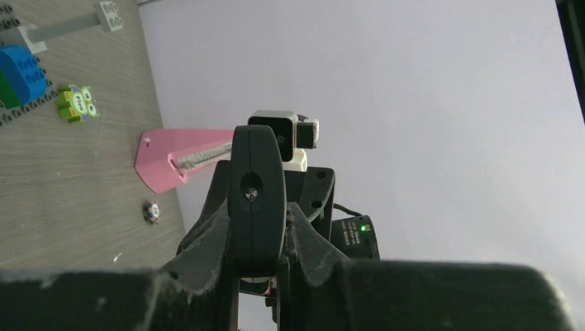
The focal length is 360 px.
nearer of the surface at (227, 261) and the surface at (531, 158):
the surface at (227, 261)
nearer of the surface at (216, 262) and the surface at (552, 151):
the surface at (216, 262)
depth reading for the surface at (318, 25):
84.8 cm
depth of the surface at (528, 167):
82.4 cm
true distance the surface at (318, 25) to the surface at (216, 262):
84.9 cm
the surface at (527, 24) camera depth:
82.0 cm
